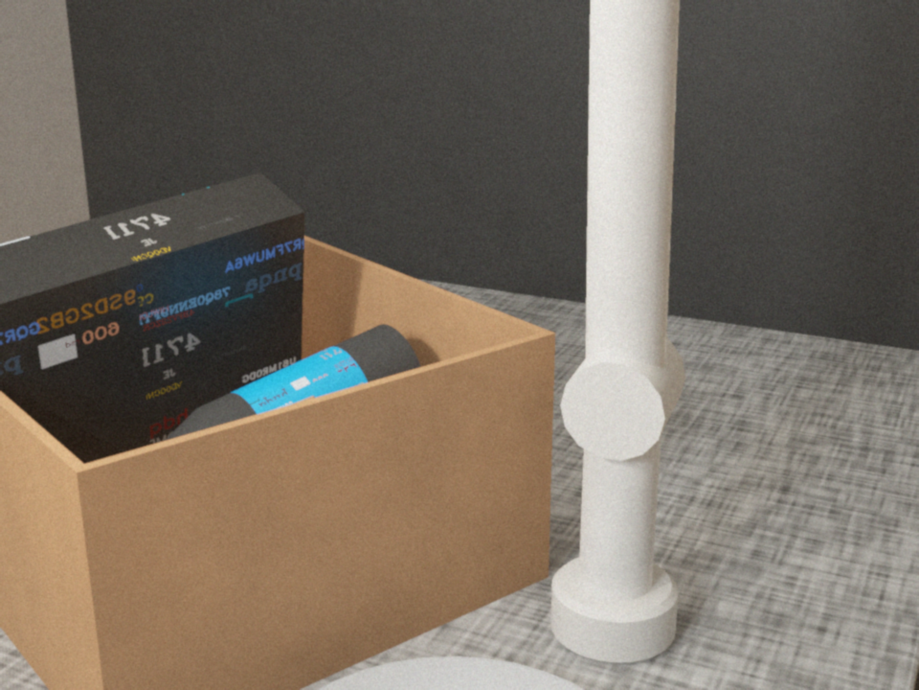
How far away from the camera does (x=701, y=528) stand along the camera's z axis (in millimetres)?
846

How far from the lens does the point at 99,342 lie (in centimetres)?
73.2

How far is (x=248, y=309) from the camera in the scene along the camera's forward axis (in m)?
0.795

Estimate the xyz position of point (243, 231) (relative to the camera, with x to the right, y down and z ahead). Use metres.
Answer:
(-0.136, -0.072, 0.755)

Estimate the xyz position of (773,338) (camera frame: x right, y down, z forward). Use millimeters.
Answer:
(317, -6, 1210)

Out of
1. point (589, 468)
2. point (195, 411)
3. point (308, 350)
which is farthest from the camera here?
point (308, 350)

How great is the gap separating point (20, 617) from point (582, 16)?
81.2cm

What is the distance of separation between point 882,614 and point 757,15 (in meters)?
0.624

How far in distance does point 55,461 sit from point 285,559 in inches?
5.34

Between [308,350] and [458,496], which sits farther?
[308,350]

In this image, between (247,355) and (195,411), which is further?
(247,355)

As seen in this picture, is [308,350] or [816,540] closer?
[816,540]

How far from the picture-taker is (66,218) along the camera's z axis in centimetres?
328.3

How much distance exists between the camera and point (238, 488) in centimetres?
61.0

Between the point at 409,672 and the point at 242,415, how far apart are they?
0.602 feet

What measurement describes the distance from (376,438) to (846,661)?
30.5 cm

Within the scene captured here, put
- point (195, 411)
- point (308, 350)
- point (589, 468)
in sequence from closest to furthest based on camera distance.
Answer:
point (589, 468), point (195, 411), point (308, 350)

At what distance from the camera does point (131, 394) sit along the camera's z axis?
0.772 m

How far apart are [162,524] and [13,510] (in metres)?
0.114

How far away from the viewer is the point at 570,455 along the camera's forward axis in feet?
3.139

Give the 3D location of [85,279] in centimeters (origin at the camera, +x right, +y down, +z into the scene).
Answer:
(-21.8, -3.8, 70.0)

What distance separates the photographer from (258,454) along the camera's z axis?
24.11 inches

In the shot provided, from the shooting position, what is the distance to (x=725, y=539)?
2.731 feet
